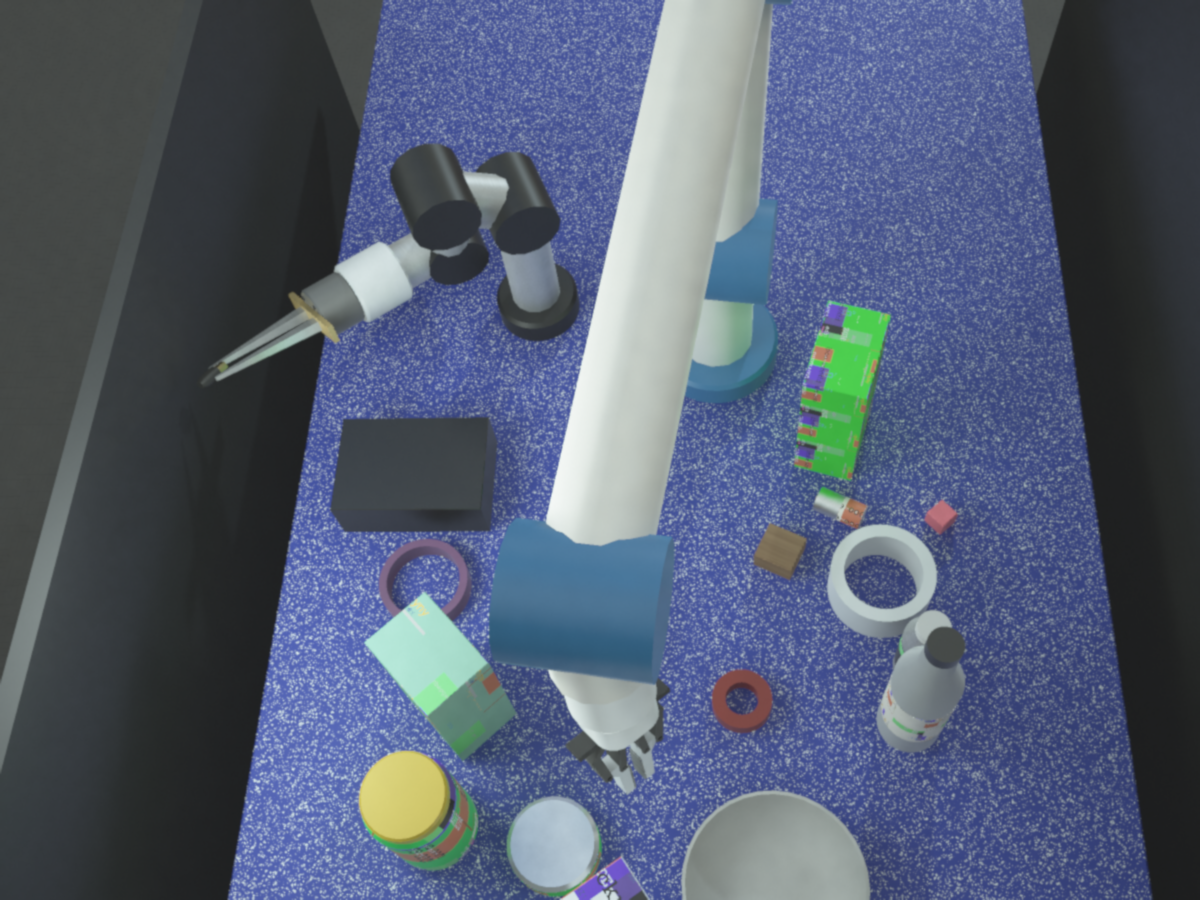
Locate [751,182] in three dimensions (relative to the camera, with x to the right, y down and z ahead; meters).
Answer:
(0.139, -0.246, 1.152)

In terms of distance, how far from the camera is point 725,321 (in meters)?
1.279

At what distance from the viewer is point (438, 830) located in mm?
1071

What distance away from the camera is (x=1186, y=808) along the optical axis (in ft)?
4.018

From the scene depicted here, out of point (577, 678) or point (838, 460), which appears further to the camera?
point (838, 460)

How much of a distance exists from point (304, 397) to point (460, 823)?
2.528 ft

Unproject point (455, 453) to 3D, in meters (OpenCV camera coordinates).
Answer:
(-0.151, 0.004, 1.309)

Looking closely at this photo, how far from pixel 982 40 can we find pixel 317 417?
37.31 inches

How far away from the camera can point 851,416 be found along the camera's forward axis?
1.200 meters

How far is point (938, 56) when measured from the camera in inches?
61.93

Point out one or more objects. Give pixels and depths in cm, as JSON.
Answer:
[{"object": "block", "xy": [941, 517], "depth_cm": 126.7}]

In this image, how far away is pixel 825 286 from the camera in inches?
56.37

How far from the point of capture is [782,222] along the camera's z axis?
1.478 metres

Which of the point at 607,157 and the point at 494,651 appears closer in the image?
the point at 494,651

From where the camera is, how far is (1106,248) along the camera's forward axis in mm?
1485

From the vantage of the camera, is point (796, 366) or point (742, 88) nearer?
point (742, 88)

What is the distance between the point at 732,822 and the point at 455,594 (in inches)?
13.94

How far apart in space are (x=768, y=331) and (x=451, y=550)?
0.417 m
